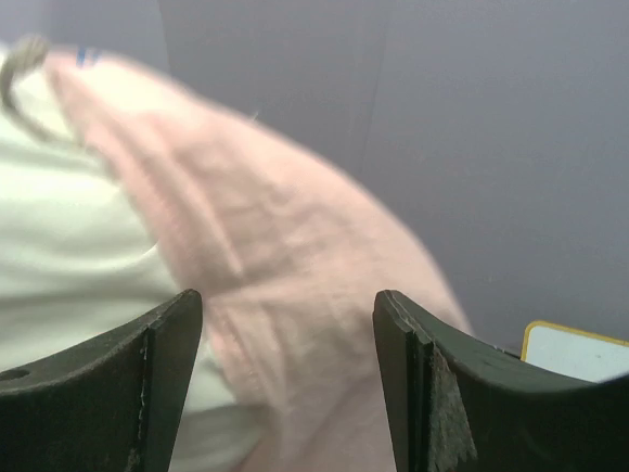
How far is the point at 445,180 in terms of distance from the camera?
668 millimetres

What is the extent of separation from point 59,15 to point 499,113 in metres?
0.651

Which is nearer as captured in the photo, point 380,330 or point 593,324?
point 380,330

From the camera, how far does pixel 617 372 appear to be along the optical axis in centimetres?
55.6

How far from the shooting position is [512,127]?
0.587m

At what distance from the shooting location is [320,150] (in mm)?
756

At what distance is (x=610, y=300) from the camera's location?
62.2 centimetres

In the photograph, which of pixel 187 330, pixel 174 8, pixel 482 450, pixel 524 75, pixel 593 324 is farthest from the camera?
pixel 174 8

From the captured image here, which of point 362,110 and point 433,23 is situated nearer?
point 433,23

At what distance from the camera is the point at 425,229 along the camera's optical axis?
28.39 inches

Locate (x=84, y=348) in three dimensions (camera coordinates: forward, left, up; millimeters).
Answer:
(89, 49, -24)

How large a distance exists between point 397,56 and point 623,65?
275mm

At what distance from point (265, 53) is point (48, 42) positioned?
325mm

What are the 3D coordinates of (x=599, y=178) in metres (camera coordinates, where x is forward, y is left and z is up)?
(0.561, -0.375, 0.075)

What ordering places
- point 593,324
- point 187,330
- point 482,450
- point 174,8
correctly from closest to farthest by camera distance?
point 482,450 < point 187,330 < point 593,324 < point 174,8

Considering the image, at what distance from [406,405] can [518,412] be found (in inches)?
2.28

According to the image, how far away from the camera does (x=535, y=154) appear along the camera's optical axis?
588 mm

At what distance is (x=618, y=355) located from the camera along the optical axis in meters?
0.564

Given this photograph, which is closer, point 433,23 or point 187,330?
point 187,330

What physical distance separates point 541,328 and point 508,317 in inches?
4.99

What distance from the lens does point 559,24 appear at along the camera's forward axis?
51.2 cm

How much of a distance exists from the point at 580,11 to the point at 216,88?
0.581m

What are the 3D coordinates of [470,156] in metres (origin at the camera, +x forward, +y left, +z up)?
(0.633, -0.230, 0.116)
